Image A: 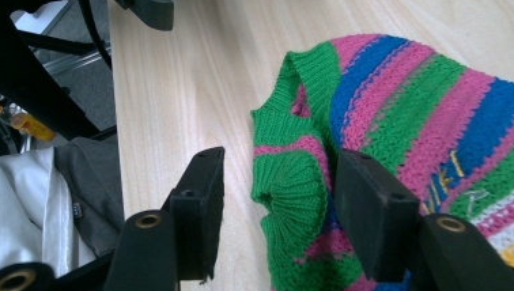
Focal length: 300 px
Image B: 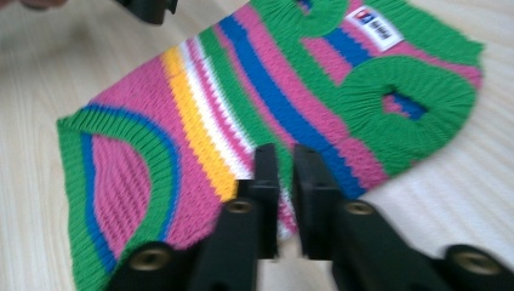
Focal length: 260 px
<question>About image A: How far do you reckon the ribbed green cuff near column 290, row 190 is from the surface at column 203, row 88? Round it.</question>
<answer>~12 centimeters</answer>
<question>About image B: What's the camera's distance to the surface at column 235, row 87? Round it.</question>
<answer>~18 centimeters</answer>
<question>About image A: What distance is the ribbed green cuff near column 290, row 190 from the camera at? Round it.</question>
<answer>~13 centimeters</answer>
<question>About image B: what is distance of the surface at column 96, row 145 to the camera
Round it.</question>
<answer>~19 centimeters</answer>
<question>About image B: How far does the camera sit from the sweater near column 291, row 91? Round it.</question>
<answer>~17 centimeters</answer>
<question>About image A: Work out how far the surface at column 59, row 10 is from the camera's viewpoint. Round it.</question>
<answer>~131 centimeters</answer>
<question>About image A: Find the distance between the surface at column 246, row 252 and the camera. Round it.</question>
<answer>~16 centimeters</answer>
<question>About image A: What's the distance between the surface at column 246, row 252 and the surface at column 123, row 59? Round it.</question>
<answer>~19 centimeters</answer>
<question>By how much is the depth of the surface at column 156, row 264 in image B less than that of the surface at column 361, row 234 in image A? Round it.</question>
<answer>3 centimeters</answer>
